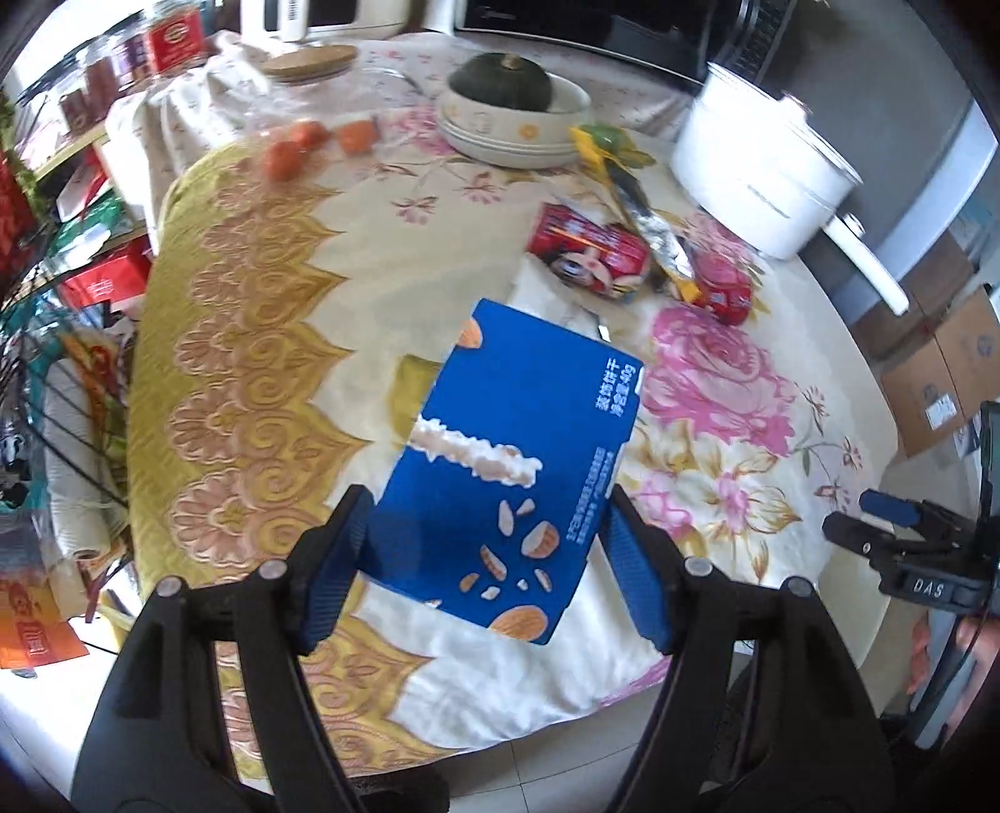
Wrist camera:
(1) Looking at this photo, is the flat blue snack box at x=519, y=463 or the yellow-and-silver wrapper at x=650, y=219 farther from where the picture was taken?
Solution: yellow-and-silver wrapper
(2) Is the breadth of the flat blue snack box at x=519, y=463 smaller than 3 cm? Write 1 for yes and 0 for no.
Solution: 0
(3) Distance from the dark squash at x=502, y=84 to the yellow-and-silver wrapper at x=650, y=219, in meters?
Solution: 0.185
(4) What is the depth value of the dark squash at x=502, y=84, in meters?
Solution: 0.265
